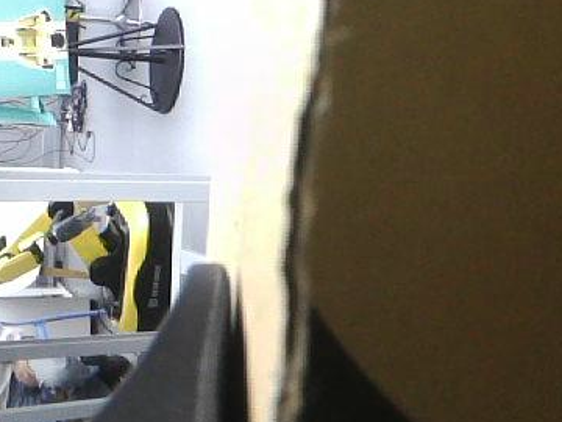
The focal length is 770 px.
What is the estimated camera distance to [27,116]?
3417 millimetres

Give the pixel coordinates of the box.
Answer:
(525, 94)

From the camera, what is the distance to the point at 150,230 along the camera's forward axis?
3.229 m

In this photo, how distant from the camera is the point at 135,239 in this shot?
319.8 centimetres

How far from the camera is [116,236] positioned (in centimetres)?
331.9

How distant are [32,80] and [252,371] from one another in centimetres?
334.3

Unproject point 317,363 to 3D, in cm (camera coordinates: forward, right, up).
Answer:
(8.9, 0.4, -1.7)

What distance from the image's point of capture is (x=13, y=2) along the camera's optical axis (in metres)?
3.135

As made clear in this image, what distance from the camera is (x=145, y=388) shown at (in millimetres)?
84

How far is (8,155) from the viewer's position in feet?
14.839

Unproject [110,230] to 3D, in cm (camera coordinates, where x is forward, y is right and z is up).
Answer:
(331.7, -73.5, -8.4)

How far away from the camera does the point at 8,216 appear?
3321 millimetres
